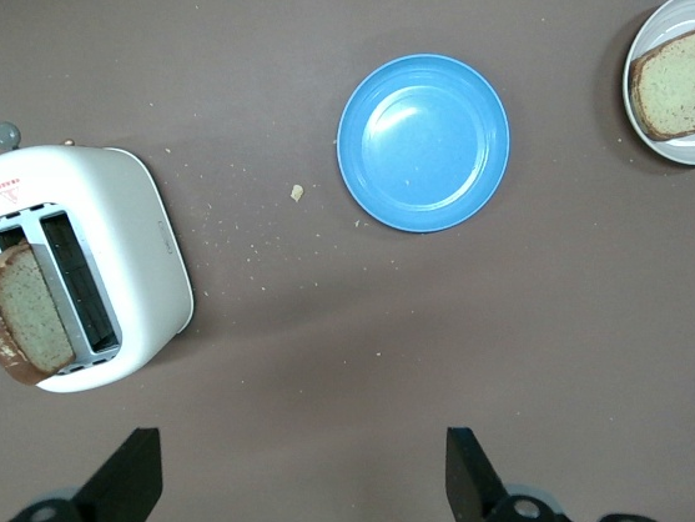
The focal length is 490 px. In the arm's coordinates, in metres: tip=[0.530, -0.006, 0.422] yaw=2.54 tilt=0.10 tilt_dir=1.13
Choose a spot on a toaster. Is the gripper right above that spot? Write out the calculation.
Toaster: pixel (84, 205)
Where the gripper would land: (321, 240)
Error right in the image ≈ -0.200 m
Error up in the image ≈ 0.060 m
Image right, in the arm's axes = (cos(yaw), sin(yaw)) = (cos(2.54), sin(2.54)) = (-0.824, 0.566)
Image up, in the arm's axes = (-sin(yaw), cos(yaw)) = (-0.566, -0.824)
Move = error right × image right + error up × image up = -0.200 × (-0.824, 0.566) + 0.060 × (-0.566, -0.824) = (0.131, -0.163) m
Target = tip + move = (0.530, -0.006) + (0.131, -0.163) = (0.661, -0.169) m
Length of the move = √(0.131² + (-0.163)²) = 0.209 m
Lined up (within 0.02 m)? 0.209 ≥ 0.02, so no
